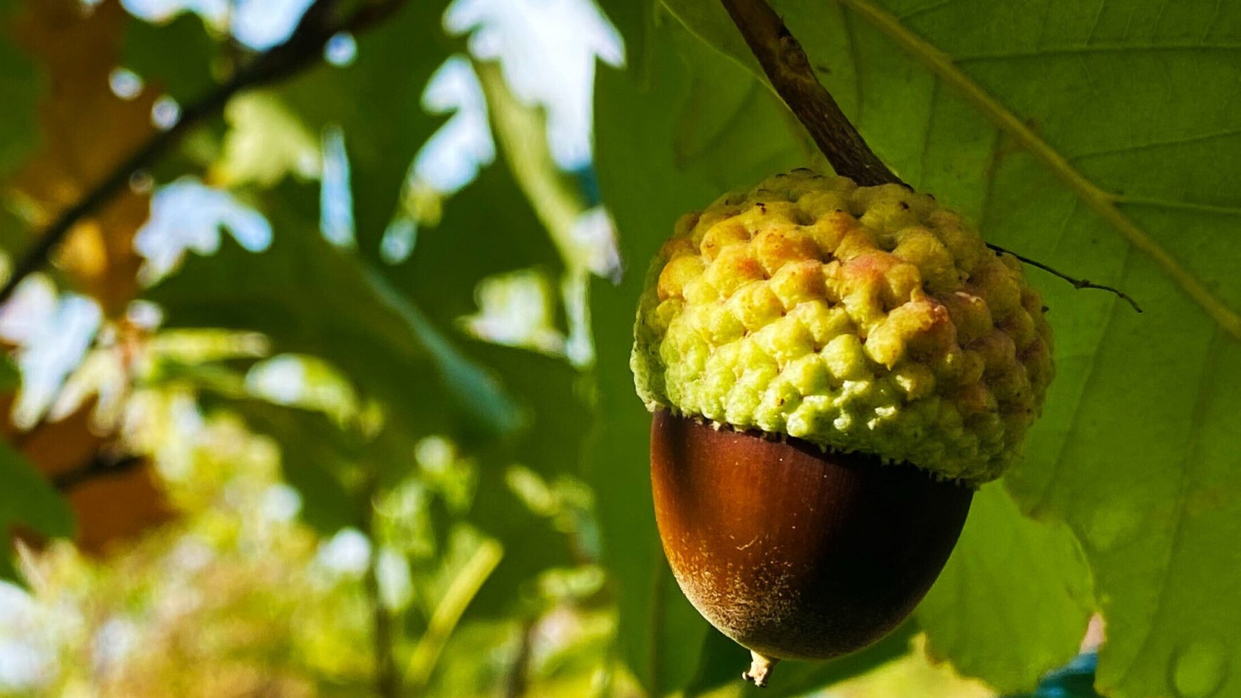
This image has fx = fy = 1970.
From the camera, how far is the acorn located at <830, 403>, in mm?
About 112 mm.
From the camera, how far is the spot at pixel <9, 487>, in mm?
About 164 mm.
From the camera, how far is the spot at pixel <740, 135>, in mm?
About 128 mm.
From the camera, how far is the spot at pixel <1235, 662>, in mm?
About 128 mm.
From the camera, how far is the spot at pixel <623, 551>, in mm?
About 151 mm.
